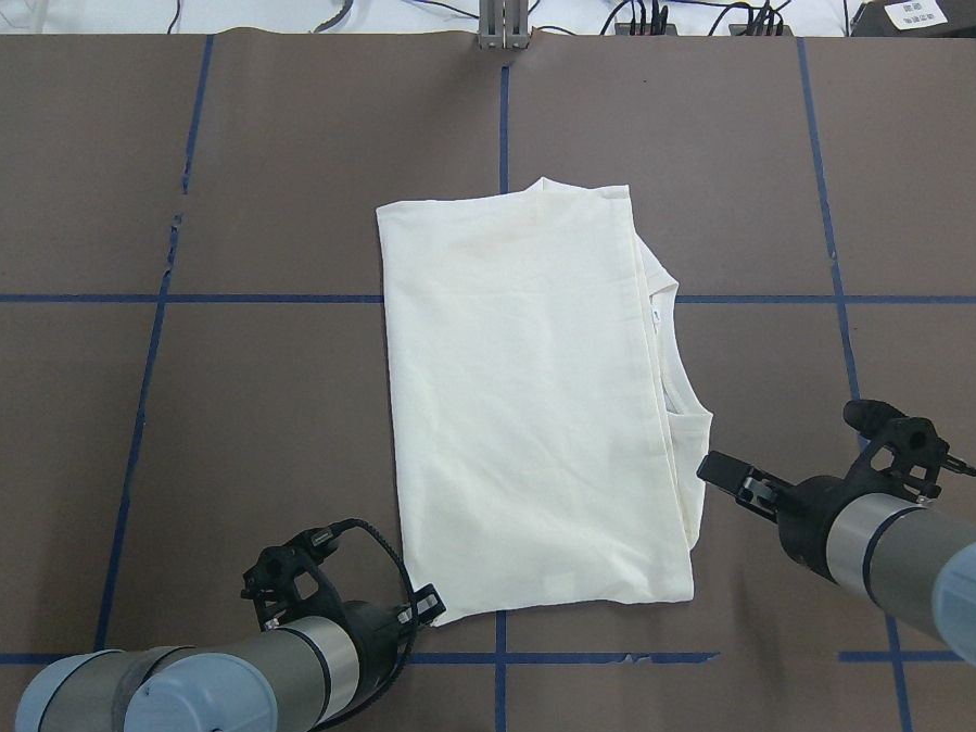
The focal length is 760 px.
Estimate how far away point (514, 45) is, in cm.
102.0
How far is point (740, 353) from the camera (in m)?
0.88
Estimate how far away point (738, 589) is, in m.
0.79
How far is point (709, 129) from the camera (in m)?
0.99
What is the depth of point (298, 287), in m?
0.90
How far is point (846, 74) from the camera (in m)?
1.02
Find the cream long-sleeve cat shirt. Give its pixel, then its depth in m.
(550, 450), 0.823 m
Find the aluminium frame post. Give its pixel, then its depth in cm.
(503, 24), 99.0 cm
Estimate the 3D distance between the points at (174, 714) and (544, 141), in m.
0.78
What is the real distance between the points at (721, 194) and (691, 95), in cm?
16.1
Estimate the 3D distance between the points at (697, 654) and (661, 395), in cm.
27.4
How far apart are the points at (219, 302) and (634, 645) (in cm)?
60.5
